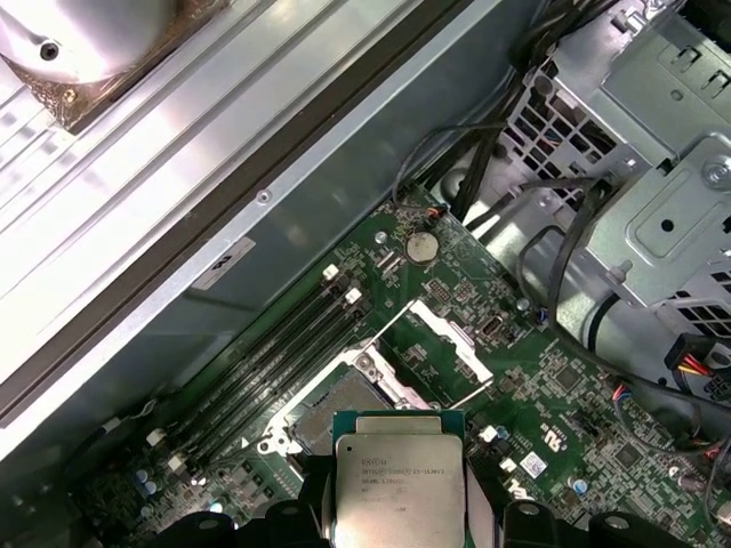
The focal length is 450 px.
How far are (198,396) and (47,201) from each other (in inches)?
7.54

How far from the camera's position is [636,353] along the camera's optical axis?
0.295 m

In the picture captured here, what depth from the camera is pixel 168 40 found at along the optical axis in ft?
1.116

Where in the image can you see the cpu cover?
[454, 338]

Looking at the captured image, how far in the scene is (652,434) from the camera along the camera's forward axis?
27.6 cm

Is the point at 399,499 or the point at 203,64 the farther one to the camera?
the point at 203,64

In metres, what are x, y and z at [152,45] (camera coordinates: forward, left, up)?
(0.338, 0.160, 0.178)

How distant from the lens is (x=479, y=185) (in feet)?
1.025

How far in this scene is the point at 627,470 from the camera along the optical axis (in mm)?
275

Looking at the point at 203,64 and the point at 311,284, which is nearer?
the point at 311,284

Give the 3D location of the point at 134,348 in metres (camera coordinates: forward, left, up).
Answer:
(0.194, 0.099, -0.029)

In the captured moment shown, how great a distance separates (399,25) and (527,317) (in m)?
0.197

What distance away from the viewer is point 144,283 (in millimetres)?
149

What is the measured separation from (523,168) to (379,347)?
0.157m

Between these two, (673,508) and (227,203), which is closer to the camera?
(227,203)

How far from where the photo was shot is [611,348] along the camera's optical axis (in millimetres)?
296

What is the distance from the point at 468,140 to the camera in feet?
1.035

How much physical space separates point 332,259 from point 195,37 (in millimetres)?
213
